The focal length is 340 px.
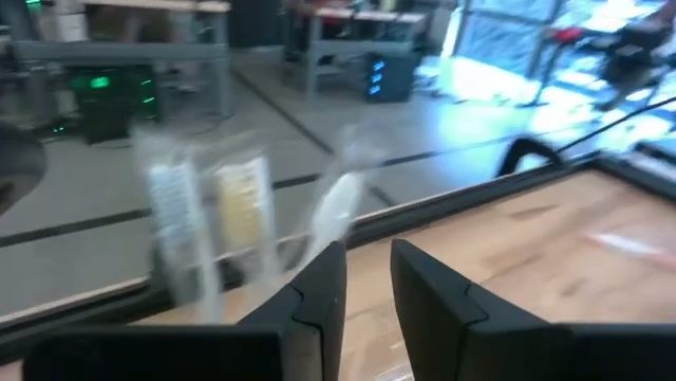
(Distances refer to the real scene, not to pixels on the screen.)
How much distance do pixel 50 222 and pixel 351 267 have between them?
188.8 centimetres

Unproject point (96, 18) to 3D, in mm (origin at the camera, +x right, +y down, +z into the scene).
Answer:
(-1665, -1196, 2310)

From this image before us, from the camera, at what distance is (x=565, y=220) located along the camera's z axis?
450 millimetres

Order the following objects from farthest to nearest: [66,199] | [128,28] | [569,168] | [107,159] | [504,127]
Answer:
[504,127], [128,28], [107,159], [66,199], [569,168]

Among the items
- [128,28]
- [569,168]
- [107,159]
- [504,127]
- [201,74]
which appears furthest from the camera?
[504,127]

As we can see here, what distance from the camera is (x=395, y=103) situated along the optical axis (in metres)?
3.673

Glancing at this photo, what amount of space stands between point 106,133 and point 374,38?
266.7 cm

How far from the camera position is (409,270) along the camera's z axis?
8.5cm

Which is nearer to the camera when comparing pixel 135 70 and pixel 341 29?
pixel 135 70

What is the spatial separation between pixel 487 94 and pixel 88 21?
3919 mm

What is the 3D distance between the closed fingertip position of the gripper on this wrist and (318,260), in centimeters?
2.7

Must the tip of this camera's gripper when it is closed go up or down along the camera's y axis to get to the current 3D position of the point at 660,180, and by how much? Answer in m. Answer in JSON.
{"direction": "up", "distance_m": 0.041}

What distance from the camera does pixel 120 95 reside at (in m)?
2.271

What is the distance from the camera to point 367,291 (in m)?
0.309

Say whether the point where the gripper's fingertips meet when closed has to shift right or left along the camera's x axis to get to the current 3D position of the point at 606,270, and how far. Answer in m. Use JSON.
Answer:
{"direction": "right", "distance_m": 0.283}

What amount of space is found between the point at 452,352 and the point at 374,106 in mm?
3604

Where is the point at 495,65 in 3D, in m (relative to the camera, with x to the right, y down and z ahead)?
(2.181, -1.797, 4.752)

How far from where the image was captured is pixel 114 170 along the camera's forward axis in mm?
2047

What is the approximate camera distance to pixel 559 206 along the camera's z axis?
0.482 meters

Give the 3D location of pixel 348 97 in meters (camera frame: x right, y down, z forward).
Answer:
(0.084, -1.023, 3.658)

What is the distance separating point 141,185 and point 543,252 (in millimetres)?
2086

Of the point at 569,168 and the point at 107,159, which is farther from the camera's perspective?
the point at 107,159

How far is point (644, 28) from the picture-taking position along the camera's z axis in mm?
2908

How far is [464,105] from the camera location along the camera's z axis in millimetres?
3866

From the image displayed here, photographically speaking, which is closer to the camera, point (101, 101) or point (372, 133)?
point (101, 101)

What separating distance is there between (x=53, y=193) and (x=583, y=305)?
2.299m

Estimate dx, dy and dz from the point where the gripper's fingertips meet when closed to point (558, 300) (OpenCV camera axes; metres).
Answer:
(0.200, 0.083, 0.217)
